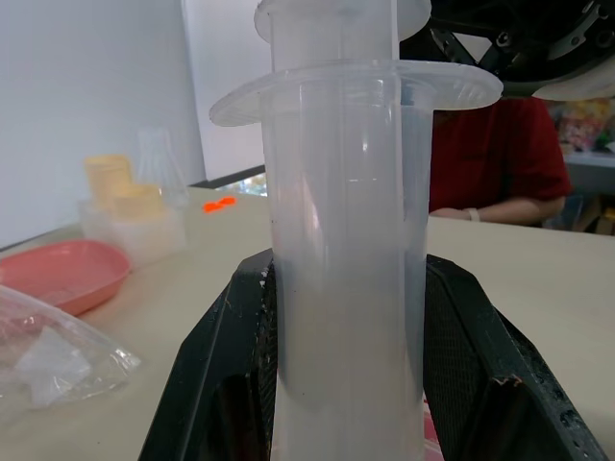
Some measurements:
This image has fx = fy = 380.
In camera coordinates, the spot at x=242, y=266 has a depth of 8.4 cm.
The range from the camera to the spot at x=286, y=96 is 7.7 cm.
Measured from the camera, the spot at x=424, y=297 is 8.0 cm away.
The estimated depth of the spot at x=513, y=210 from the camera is 88.2 cm.
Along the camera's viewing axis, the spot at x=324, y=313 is 8.0 cm out.
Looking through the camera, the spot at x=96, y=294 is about 34.4 cm away.
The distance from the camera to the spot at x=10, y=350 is 25.0 cm.
